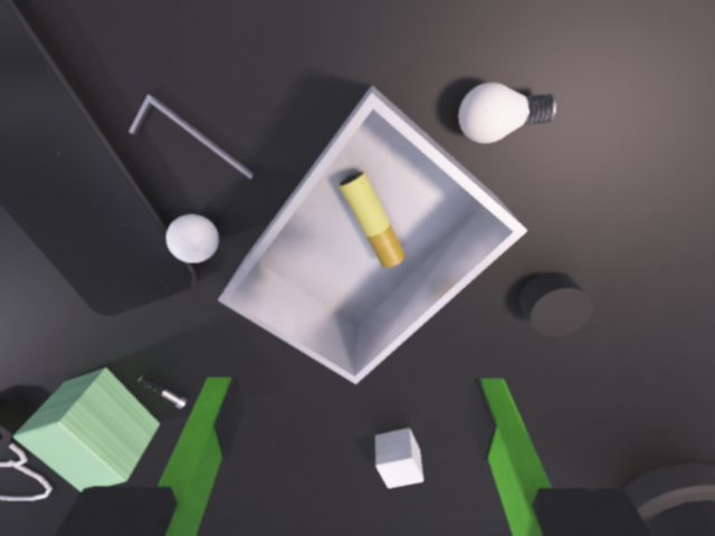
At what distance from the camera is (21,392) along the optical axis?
0.927 ft

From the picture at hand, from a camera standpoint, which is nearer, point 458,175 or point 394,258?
point 458,175

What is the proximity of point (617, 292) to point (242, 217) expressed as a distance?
0.718ft

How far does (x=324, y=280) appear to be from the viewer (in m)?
0.22

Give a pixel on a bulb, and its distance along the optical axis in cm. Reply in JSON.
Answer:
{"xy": [502, 112], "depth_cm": 15.6}

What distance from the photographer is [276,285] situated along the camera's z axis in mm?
214

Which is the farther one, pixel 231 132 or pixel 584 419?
pixel 584 419

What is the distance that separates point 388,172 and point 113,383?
0.24m

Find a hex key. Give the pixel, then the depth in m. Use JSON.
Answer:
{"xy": [187, 126], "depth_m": 0.184}

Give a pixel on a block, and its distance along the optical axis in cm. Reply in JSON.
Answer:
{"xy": [398, 458], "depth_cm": 26.6}

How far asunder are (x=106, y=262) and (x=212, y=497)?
0.24 metres

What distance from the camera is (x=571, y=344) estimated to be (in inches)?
9.55

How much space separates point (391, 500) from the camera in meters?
0.33

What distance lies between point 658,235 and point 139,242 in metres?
0.28

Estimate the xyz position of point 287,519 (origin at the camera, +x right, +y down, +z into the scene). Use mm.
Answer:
(-64, 232, 352)

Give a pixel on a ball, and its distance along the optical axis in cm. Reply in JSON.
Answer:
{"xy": [192, 238], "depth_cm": 19.0}

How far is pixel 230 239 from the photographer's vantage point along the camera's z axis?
216 millimetres

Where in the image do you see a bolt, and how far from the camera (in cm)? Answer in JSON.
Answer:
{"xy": [164, 392], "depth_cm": 26.9}

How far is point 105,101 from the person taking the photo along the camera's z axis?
0.599 ft

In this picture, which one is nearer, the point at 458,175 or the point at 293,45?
the point at 458,175

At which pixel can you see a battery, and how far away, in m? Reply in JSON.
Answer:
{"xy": [372, 219], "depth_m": 0.188}

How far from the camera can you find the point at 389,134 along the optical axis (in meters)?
0.18

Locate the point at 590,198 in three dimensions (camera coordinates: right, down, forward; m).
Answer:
(0.120, -0.036, 0.197)
